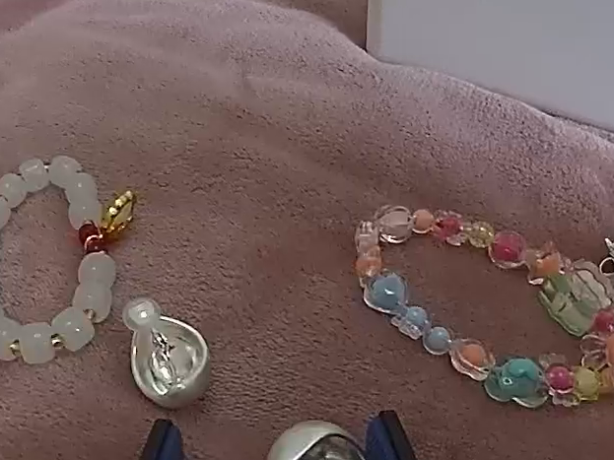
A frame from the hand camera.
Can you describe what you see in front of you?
I see a bracelet of pale beads, a multicolored beaded bracelet and shiny silver pieces on a pinkish fuzzy cloth, with a white object behind.

In the real world, how wide is the silver pendant at (168,358)? In millimeters, please. Digits only.
19

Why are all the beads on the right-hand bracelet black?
They aren't; they're many different colors.

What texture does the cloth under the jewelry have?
Soft and fuzzy, like plush

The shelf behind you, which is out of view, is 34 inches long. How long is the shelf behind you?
The shelf is 34 inches long.

Estimate the distance between the camera and the silver pendant at (168,358). In millimeters, please. Digits only.
140

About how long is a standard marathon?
A standard marathon is about 42.2 kilometers, or 26.2 miles, long.

